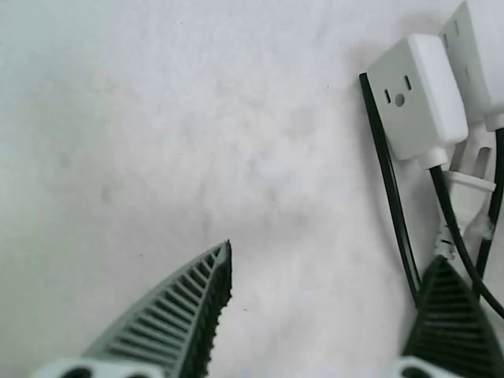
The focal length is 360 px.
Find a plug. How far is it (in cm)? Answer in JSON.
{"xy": [412, 80], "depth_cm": 13.8}
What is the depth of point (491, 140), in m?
0.15
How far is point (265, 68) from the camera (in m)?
0.16
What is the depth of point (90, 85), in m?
0.17
